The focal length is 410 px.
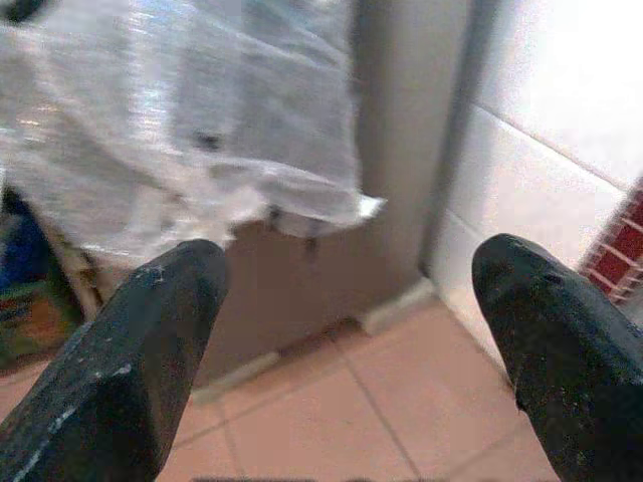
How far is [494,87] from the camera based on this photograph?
643 millimetres

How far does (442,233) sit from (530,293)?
838 millimetres

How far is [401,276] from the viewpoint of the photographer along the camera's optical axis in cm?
88.1

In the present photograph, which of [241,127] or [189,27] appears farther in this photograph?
[241,127]

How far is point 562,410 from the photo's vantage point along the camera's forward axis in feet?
0.224

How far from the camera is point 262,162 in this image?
42.4 centimetres

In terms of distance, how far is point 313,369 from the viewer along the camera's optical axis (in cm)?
85.9

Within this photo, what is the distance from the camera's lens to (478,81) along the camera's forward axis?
0.666 metres

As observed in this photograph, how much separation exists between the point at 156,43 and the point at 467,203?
633mm

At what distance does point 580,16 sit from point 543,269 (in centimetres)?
56.8

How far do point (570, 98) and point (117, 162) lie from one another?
0.552 metres

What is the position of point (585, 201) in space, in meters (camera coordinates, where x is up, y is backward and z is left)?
(0.053, -0.564, -0.360)

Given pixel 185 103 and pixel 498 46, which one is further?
pixel 498 46

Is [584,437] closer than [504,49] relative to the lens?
Yes

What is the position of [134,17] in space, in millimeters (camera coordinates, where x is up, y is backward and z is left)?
(168, -309, 144)

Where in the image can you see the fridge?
[402, 151]

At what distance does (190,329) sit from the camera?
0.259 feet

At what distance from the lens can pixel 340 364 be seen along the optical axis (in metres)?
0.863
